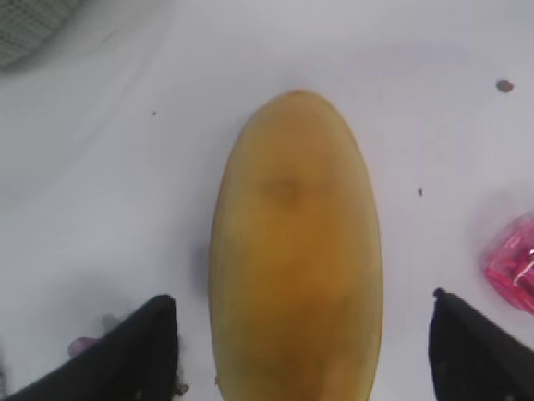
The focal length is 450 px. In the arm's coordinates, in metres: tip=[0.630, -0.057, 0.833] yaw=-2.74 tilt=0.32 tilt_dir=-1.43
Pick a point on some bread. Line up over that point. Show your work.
Bread: at (296, 268)
Going straight down, the gripper lands at: (301, 316)
Offset right in the image: about -0.002 m
Offset up in the image: about 0.014 m
Image right, in the arm's axes = (cos(yaw), sin(yaw)) = (cos(-2.74), sin(-2.74)) = (-0.920, -0.391)
Image up, in the arm's axes = (-sin(yaw), cos(yaw)) = (0.391, -0.920)
Move = offset right * image right + offset up * image up = -0.002 * (-0.920, -0.391) + 0.014 * (0.391, -0.920) = (0.007, -0.012) m
Goal = tip + move = (0.630, -0.057) + (0.007, -0.012) = (0.637, -0.069) m
Length of the move = sqrt(0.007^2 + (-0.012)^2) = 0.014 m
Already lined up (within 0.02 m)? 0.014 < 0.02, so yes
